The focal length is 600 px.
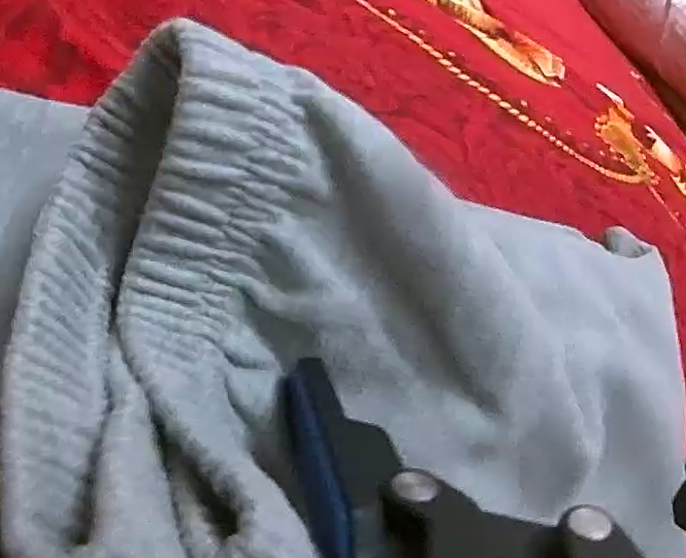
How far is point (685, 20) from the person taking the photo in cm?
69.5

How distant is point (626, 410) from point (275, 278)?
13.3cm

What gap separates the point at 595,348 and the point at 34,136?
17.7 cm

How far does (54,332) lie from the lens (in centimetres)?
9.0

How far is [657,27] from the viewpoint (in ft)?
2.401

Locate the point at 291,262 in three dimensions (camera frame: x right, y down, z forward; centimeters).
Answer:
(-1.0, -0.3, 11.8)

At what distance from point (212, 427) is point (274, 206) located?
0.044m

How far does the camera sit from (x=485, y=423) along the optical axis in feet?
0.457

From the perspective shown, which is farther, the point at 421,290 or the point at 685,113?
the point at 685,113

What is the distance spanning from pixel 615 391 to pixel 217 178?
0.145 meters

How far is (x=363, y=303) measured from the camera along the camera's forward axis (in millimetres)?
127

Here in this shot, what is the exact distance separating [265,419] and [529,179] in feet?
0.722

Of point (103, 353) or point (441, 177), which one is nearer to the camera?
point (103, 353)

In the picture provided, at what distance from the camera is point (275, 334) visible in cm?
11.8

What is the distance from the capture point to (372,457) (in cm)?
9.3

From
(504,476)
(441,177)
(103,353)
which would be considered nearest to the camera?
(103,353)

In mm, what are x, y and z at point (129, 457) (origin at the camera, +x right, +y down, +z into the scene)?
(-32, 28, 85)

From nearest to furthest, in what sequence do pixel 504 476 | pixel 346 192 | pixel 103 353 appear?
pixel 103 353 → pixel 346 192 → pixel 504 476

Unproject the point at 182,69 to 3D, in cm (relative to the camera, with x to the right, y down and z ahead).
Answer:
(-2.9, -3.9, 10.2)

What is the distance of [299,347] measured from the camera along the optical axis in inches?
4.74

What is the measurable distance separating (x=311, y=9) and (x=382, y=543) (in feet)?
0.846

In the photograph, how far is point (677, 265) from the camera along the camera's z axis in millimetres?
371

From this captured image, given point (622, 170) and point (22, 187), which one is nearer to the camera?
point (22, 187)
